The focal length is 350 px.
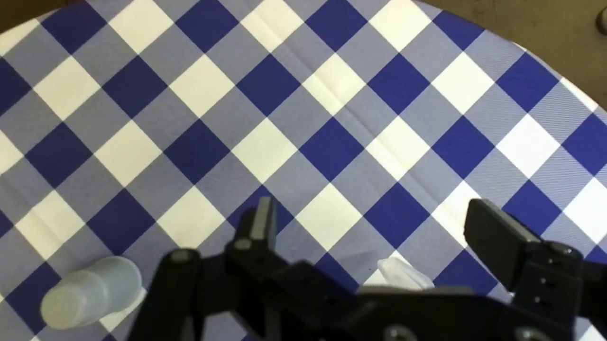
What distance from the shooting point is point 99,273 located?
0.834ft

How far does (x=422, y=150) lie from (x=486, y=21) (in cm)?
103.4

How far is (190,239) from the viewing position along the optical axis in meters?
0.302

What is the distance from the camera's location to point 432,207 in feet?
1.018

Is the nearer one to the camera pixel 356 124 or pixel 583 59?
pixel 356 124

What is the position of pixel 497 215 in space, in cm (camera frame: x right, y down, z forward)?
(7.5, 1.8, 13.5)

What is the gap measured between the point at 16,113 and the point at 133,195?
12.9 cm

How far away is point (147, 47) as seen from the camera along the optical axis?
32.0cm

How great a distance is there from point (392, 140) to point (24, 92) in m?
0.335

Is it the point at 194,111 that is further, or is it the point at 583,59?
the point at 583,59

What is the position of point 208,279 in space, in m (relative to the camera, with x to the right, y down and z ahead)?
(-0.029, 0.034, 0.108)

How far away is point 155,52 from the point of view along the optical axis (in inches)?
12.60

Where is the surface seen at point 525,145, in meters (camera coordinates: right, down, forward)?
(0.204, -0.023, 0.319)

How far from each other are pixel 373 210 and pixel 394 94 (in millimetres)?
109

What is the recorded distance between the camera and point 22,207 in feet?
0.989

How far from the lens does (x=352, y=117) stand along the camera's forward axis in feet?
1.045

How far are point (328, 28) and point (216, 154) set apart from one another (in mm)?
158

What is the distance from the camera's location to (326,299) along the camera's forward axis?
0.086m

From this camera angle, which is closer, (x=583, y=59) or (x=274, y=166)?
(x=274, y=166)

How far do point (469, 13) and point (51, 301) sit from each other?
1272 millimetres

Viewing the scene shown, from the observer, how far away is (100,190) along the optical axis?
1.002ft
